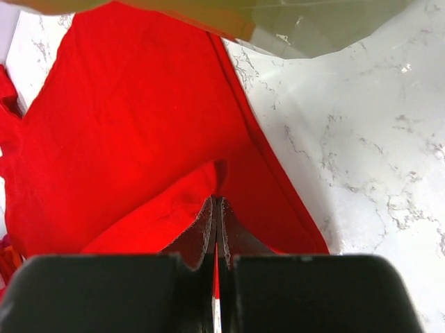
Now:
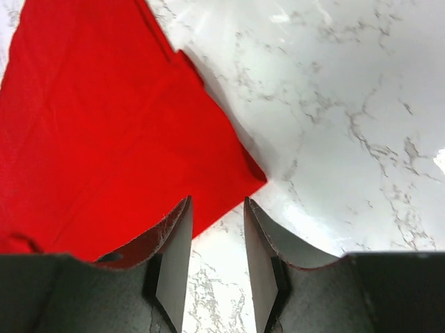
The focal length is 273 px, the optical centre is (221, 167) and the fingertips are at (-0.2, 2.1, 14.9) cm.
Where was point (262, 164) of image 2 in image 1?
[329, 243]
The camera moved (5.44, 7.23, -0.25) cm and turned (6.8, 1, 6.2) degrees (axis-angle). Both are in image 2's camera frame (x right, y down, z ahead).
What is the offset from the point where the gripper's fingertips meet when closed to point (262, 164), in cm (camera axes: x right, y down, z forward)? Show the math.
In image 1: (329, 243)
Lens distortion: small
Without the rotation = (329, 243) rotated by (-6.8, -1, -6.2) degrees = (337, 266)
Disparity in y = 266 − 164 = 102 px
Pixels from centre = 266 − 167 = 99 px
Depth = (focal length × move down − pixels from centre × move ahead) / disparity = (273 × 7.23 − 99 × (-0.25)) / 102 = (1973.79 − (-24.75)) / 102 = 1998.54 / 102 = 19.6 cm
Right of the camera = (x − centre x) × depth / focal length = (262 − 221) × 19.6 / 273 = 2.9 cm
Down from the camera = (y − centre y) × depth / focal length = (164 − 167) × 19.6 / 273 = -0.2 cm
From the fingertips = (right, down, depth) − fingertips = (2.9, -0.2, 19.6) − (-0.2, 2.1, 14.9) = (3.1, -2.3, 4.7) cm
Is that point where the fingertips would close? no
